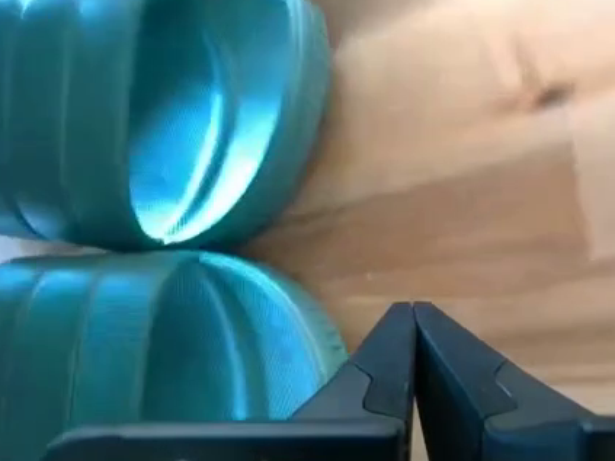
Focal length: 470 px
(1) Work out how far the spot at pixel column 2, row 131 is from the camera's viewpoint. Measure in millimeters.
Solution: Around 173 millimeters.
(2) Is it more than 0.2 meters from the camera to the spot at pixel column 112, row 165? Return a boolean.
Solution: False
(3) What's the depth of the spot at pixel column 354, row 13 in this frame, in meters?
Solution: Estimated at 0.173 meters.
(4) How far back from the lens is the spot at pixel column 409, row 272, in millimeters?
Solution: 148 millimeters.
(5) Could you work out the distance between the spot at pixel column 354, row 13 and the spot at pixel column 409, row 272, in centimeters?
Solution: 9.7 centimeters
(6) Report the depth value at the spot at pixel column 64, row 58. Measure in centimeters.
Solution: Approximately 16.5 centimeters.
